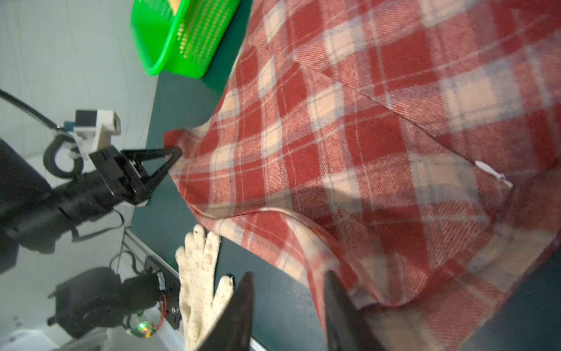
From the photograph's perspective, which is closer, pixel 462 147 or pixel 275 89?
pixel 462 147

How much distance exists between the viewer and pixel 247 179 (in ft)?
0.97

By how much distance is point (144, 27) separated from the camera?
50.9 centimetres

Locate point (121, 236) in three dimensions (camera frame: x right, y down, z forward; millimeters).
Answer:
(-494, 176, 634)

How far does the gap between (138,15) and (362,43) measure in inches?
25.01

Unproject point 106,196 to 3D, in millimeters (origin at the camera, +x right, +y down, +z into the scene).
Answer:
(-253, 28, 295)

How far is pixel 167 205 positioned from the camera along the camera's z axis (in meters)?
0.47

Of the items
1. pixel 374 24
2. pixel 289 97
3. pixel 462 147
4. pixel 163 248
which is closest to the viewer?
pixel 462 147

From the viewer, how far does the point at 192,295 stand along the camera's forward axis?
1.158ft

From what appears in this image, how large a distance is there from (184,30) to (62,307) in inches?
18.20

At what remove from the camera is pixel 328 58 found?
0.722 feet

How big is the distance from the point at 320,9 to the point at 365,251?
0.852 feet

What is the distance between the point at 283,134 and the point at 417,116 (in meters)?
0.15

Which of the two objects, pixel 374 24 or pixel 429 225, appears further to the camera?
pixel 374 24

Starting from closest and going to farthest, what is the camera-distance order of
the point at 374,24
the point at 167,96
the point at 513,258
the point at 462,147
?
the point at 513,258, the point at 462,147, the point at 374,24, the point at 167,96

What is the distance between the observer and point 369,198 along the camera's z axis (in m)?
0.18

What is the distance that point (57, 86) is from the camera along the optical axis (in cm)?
50.8

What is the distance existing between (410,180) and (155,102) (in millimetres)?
698

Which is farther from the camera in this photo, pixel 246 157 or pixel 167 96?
pixel 167 96

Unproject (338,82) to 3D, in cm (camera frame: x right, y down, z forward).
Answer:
(6.3, -9.4, 21.1)

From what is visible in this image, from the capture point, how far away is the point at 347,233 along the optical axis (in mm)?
188

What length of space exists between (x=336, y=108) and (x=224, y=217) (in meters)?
0.20

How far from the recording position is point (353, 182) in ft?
0.63
